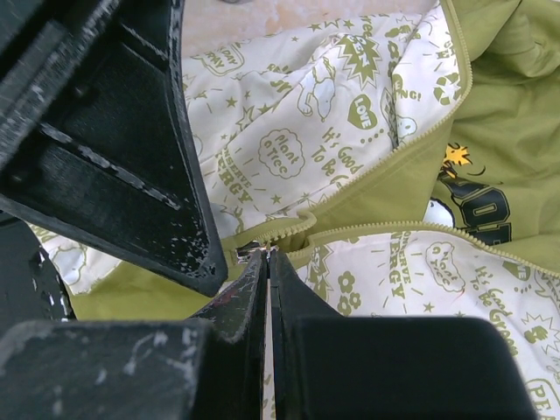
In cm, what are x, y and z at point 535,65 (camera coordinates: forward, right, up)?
(32.8, 24.8, 14.3)

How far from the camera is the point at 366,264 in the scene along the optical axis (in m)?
0.28

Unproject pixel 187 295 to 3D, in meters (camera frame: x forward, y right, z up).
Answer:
(0.283, -0.076, -0.068)

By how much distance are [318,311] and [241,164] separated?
226 millimetres

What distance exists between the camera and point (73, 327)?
33mm

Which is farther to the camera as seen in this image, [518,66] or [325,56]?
[518,66]

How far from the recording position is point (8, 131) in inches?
3.42

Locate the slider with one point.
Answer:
[248, 250]

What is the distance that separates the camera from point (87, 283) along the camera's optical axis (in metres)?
0.27

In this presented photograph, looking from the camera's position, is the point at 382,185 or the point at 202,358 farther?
the point at 382,185

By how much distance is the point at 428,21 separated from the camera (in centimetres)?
32.7

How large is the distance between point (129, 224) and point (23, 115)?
0.04 metres

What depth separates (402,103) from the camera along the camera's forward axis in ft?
1.00

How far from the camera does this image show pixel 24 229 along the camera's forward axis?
288 millimetres

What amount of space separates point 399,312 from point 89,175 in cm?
26.0

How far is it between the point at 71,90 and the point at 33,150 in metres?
0.02

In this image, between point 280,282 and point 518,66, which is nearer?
point 280,282

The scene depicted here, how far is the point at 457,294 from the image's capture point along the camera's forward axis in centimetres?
29.1
